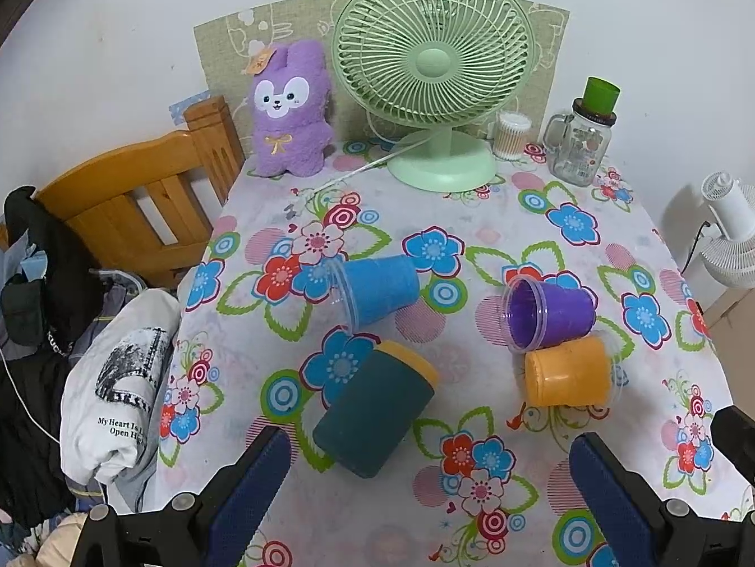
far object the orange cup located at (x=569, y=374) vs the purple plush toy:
purple plush toy
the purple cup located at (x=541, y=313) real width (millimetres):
63
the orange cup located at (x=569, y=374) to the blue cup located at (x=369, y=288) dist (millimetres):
204
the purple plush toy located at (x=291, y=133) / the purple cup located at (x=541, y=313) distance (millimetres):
445
